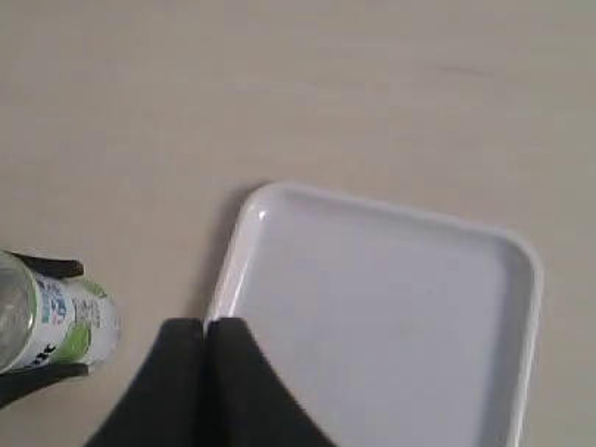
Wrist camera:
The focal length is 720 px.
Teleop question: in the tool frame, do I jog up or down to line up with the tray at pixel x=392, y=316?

down

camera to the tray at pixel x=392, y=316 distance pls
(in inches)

18.5

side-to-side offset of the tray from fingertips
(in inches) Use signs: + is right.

5.0

